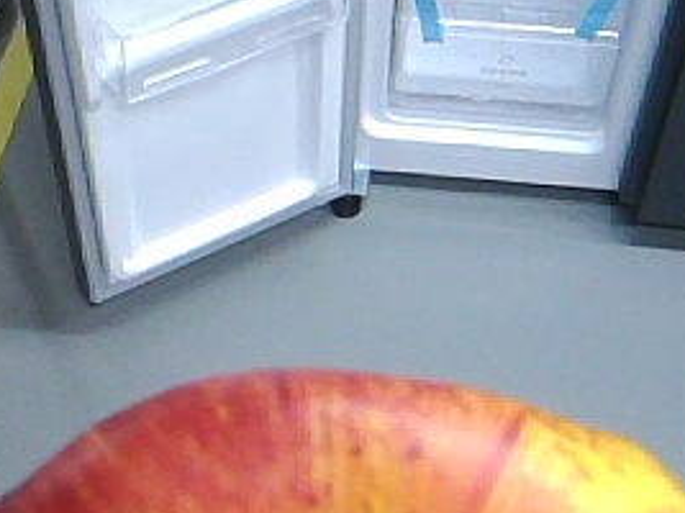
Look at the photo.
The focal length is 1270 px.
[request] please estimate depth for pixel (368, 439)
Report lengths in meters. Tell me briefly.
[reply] I'd say 0.09 meters.
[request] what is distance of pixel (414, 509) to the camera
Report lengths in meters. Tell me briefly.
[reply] It's 0.09 meters away.
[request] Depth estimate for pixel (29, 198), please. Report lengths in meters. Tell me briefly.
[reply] 1.73 meters or so.
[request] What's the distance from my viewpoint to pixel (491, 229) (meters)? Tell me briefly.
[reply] About 1.71 meters.
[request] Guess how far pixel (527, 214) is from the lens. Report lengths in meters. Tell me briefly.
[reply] It's roughly 1.73 meters from the lens.
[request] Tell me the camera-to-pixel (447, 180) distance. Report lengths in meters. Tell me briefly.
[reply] Its depth is about 1.77 meters.
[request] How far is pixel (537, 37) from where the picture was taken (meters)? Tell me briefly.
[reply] Looks like 1.61 meters.
